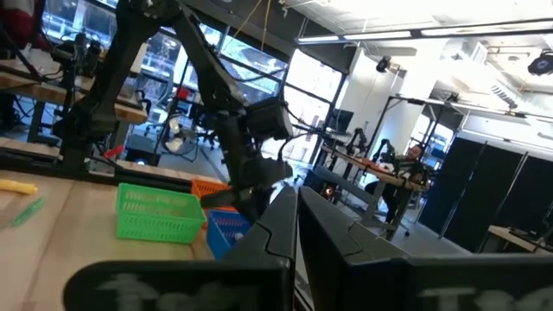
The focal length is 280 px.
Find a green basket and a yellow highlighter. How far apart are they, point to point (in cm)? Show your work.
Green basket: pixel (162, 220), depth ≈ 47.6 cm
Yellow highlighter: pixel (28, 187), depth ≈ 48.8 cm
Difference in the image plane ≈ 24.7 cm
Depth difference = 48.8 - 47.6 = 1.2 cm
Straight-line distance = √(difference in the image plane² + depth difference²) = √(24.7² + 1.2²) = 24.7 cm
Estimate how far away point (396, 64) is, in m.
4.36
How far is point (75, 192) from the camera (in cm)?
55.3
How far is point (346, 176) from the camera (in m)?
3.91
